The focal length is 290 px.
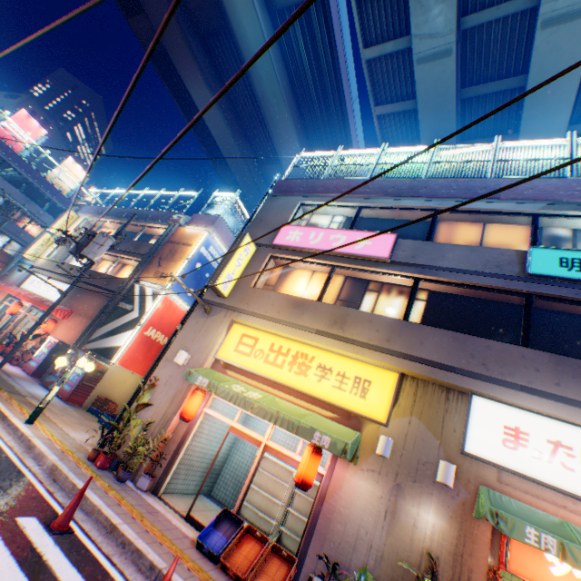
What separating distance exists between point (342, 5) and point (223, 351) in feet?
78.4

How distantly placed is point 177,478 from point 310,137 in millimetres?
26832

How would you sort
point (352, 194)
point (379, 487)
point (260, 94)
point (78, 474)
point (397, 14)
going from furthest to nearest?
point (260, 94) → point (397, 14) → point (352, 194) → point (78, 474) → point (379, 487)

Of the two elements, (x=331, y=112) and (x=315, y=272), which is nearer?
(x=315, y=272)

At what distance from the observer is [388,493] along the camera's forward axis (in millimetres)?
6359

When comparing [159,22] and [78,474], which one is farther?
[159,22]

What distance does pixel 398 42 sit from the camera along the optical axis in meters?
17.1

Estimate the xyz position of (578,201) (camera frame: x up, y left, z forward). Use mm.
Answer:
(2597, -8457, 8523)

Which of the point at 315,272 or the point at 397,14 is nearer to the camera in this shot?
the point at 315,272

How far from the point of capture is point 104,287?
1858cm

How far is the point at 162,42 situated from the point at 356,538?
1271 inches

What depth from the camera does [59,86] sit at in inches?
2785

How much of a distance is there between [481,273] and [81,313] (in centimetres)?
2121

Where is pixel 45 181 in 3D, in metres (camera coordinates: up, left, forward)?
(12.60, 28.19, 33.47)

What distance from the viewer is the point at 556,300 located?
7324 millimetres

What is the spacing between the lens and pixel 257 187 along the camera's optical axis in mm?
32594

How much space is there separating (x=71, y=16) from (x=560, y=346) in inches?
435

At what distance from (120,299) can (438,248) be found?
1664 cm

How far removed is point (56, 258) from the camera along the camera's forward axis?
24.3 metres

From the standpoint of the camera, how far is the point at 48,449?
743 centimetres

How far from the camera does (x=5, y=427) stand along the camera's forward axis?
26.3ft

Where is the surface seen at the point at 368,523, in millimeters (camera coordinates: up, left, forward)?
(-4960, -1653, 6188)

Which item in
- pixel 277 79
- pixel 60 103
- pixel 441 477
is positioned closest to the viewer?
pixel 441 477
